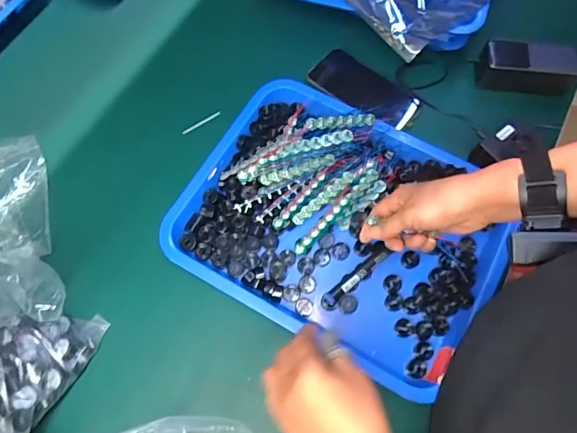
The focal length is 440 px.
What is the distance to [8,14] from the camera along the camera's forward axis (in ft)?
2.224

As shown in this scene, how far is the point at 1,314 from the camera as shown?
444 millimetres

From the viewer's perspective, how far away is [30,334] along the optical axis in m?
0.459

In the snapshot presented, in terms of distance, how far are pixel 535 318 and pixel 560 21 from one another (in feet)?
2.210

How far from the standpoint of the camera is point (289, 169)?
0.548 m

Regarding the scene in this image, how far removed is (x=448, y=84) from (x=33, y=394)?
0.666 m

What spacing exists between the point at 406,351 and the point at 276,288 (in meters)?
0.169

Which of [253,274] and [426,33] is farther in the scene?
[426,33]

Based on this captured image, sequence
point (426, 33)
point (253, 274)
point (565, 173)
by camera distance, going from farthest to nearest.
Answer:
point (426, 33) > point (253, 274) > point (565, 173)

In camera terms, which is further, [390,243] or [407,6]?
[407,6]

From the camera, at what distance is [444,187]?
0.430 metres

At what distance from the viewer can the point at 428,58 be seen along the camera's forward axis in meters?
0.682

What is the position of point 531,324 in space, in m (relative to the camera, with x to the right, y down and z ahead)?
(0.163, 0.072, 0.294)

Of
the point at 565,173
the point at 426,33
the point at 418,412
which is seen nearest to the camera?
the point at 565,173

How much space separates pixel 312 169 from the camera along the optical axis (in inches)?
21.69

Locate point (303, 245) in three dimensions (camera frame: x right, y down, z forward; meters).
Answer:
(0.019, 0.035, 0.540)

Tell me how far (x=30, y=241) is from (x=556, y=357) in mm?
561

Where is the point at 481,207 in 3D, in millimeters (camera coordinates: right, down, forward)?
(182, -8, 411)

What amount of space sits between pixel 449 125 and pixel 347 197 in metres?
0.191

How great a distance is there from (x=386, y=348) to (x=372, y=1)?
45.2cm

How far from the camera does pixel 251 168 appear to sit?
1.797ft

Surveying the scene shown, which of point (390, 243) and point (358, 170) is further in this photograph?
point (358, 170)

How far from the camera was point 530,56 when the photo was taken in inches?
24.92
